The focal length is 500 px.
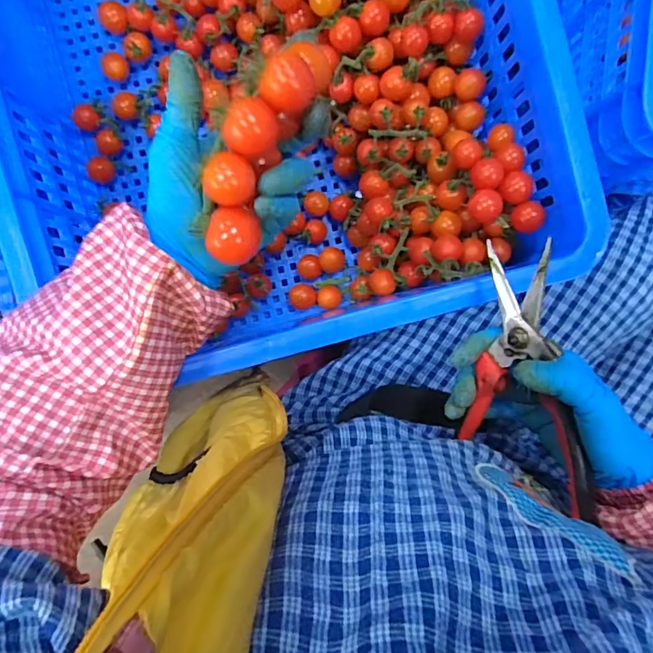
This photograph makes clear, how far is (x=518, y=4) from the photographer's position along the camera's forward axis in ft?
1.18

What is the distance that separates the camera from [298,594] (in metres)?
0.18

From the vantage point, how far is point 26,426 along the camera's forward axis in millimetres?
269

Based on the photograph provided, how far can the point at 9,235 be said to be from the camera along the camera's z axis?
33.7 cm

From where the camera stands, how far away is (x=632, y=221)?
0.42 m

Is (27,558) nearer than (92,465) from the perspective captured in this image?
Yes

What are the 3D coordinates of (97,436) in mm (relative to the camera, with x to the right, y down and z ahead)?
(-133, 63, 290)

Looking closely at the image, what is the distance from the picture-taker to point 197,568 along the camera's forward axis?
156mm

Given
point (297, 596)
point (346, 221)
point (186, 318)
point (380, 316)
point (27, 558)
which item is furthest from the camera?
point (346, 221)

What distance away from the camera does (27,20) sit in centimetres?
44.1

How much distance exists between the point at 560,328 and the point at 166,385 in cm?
30.6

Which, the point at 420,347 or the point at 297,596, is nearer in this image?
the point at 297,596

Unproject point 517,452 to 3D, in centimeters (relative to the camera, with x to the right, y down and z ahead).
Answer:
(15.7, 10.4, 41.0)

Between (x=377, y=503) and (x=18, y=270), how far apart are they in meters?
0.28

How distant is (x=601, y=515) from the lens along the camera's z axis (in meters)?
0.31

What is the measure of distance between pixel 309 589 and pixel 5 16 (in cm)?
47.5

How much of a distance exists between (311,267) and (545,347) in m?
0.24

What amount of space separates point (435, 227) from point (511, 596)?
11.70 inches

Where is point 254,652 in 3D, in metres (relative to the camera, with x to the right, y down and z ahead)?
(-0.023, 0.104, 0.160)

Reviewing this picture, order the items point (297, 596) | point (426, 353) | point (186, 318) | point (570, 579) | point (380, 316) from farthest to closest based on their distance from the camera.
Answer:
point (426, 353)
point (380, 316)
point (186, 318)
point (570, 579)
point (297, 596)

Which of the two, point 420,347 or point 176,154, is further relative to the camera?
point 420,347

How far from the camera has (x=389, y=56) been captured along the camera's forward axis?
16.67 inches

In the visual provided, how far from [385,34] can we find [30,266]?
34.1 cm
